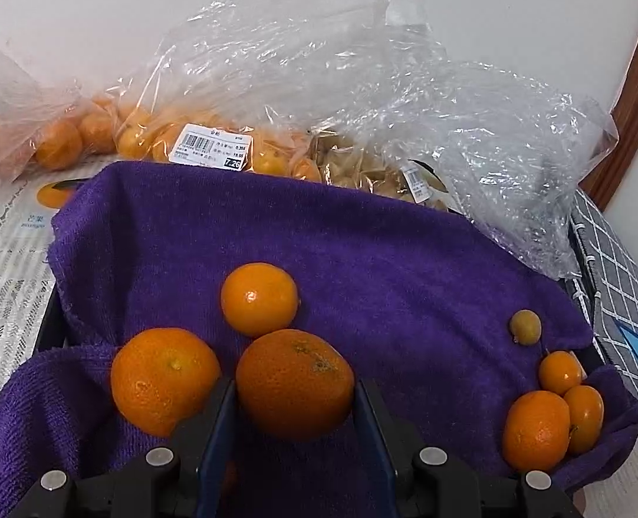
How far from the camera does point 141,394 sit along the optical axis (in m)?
0.10

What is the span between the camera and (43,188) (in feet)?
0.65

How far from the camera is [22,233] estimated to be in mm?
166

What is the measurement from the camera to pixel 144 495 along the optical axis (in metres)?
0.05

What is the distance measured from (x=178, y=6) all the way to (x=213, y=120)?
0.14 metres

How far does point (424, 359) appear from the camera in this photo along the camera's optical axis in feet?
0.62

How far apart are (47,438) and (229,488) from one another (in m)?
0.06

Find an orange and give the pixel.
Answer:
(295, 385)

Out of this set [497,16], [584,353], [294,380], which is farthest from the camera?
[497,16]

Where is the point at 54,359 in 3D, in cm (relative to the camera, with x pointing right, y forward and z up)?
(-8.7, 9.2, -3.1)

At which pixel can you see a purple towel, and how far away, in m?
(360,264), 0.236 m

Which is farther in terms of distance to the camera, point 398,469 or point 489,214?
point 489,214

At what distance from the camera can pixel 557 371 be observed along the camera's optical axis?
19.0cm

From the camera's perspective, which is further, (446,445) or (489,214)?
(489,214)

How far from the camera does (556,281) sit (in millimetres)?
260

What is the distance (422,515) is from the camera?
0.190ft

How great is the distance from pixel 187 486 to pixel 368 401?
55 mm

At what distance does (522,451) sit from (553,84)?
1.731 ft

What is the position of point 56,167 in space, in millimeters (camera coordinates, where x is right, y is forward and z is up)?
(-200, 220, 77)
